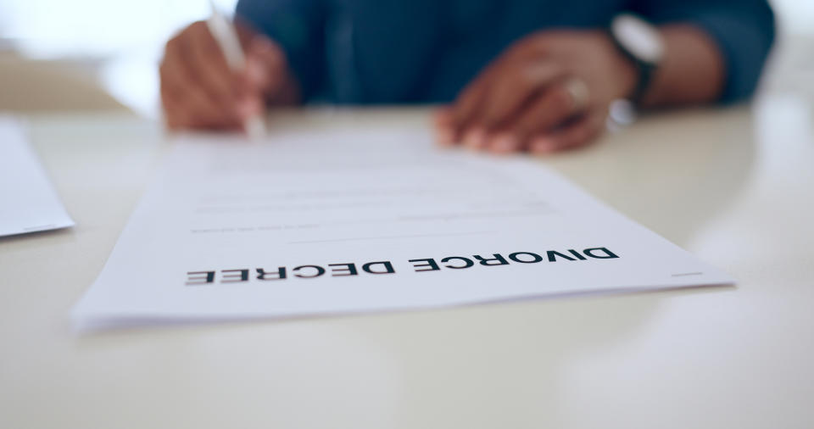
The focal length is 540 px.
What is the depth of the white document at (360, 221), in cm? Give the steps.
Edges: (74, 320), (729, 279)
Actual size ≈ 34.8 cm
Size in the image = √((729 - 74)² + (320 - 279)²) = 656 px
Depth = focal length · actual size / size in the image = 540 · 34.8 / 656 = 28.6 cm
